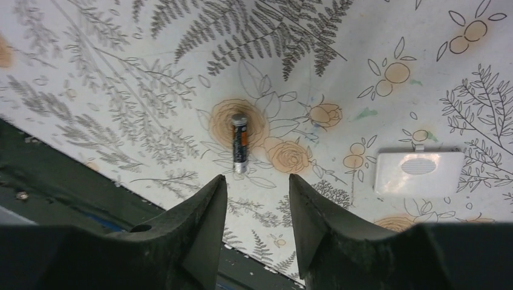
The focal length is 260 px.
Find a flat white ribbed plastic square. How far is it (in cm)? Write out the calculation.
Pixel: (418, 170)
Endpoints: (377, 170), (458, 175)
Size in the image = √((458 - 377)² + (175 - 170)²) = 81 px
Physical size ≈ 4.8 cm
Distance from the camera = focal length · physical size / size in the image = 260 · 4.8 / 81 = 15.4 cm
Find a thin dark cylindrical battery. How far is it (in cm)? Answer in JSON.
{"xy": [240, 144], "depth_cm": 17.3}
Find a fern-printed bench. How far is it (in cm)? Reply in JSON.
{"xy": [121, 90], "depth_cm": 17.5}
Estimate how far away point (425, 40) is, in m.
0.130
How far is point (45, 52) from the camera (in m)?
0.170
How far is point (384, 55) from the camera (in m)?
0.136
